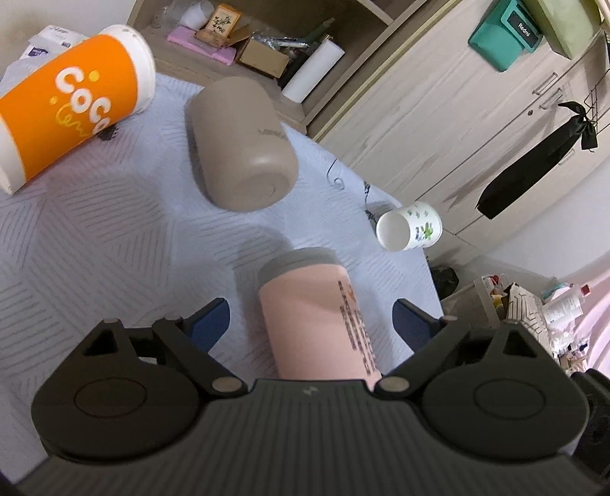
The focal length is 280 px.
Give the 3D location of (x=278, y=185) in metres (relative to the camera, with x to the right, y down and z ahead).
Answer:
(-0.024, -0.039, 0.215)

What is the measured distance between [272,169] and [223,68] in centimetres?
50.2

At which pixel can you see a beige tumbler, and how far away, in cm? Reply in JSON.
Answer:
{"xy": [240, 144], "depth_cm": 18.6}

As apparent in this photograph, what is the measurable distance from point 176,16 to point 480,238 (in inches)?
55.32

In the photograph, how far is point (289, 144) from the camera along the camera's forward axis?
21.1cm

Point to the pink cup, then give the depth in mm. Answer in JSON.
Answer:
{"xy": [316, 320], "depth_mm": 150}

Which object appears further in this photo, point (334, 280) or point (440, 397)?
point (334, 280)

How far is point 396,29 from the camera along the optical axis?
0.461 m

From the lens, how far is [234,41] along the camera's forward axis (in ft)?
1.852

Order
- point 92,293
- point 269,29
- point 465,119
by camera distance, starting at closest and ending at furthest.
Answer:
point 92,293 → point 465,119 → point 269,29

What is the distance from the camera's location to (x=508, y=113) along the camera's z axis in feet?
1.865

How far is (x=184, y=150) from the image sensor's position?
228mm

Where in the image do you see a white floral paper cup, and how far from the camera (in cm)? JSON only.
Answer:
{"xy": [410, 227], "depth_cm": 33.6}

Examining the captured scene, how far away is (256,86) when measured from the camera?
22.4 centimetres

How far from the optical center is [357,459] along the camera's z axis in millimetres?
38

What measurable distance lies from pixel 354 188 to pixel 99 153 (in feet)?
1.050

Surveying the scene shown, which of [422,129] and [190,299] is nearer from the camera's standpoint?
[190,299]

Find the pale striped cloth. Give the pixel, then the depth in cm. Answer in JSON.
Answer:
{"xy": [95, 236], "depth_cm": 14.5}

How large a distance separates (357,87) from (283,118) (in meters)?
0.180

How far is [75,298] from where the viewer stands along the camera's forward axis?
119 mm

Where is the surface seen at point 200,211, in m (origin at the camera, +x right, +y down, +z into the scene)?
(-0.085, -0.019, 0.212)
